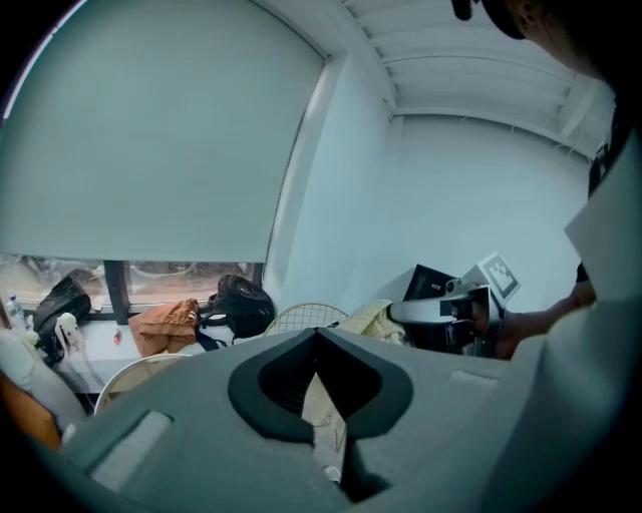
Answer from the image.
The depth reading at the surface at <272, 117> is 28in.
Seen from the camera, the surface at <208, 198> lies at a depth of 25in.
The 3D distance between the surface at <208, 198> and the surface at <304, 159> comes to 24in.
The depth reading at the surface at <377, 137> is 49in.
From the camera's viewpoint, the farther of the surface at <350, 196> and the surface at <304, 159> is the surface at <350, 196>.
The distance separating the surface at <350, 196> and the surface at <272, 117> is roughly 31in.
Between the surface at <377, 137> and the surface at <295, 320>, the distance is 74in.
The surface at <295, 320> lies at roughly 44in from the camera.
